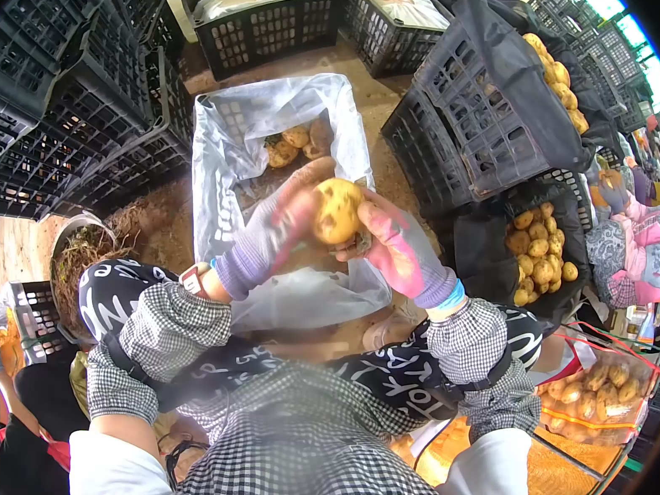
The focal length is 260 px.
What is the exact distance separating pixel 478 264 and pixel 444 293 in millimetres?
363

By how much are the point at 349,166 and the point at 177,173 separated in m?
0.555

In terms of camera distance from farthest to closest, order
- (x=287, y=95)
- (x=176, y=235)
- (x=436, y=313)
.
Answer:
(x=176, y=235) → (x=287, y=95) → (x=436, y=313)

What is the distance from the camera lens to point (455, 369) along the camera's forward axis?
26.8cm

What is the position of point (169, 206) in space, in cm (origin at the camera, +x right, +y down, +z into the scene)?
(-50.5, -13.3, 69.8)

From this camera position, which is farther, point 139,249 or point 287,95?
point 139,249

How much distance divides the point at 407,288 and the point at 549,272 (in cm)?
67.1

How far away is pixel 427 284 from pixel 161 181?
811 mm

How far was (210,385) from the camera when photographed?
1.125 ft

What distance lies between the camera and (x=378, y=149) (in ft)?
2.681

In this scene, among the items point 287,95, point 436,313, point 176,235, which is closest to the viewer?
point 436,313

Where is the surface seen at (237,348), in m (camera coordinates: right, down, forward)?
(-0.164, 0.181, 0.417)

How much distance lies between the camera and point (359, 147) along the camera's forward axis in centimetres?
48.8

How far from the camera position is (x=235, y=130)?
2.067ft

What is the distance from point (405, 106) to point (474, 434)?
0.757 meters

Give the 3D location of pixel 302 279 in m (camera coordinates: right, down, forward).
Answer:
(-0.064, 0.073, 0.597)

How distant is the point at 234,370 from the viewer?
385 millimetres

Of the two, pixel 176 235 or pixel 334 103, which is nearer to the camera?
pixel 334 103

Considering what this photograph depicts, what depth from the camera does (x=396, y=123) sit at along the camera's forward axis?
28.54 inches

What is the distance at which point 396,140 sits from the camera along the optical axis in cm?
77.0

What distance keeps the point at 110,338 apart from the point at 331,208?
0.295 m

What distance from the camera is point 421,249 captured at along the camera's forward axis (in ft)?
0.860

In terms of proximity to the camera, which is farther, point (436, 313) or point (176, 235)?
point (176, 235)
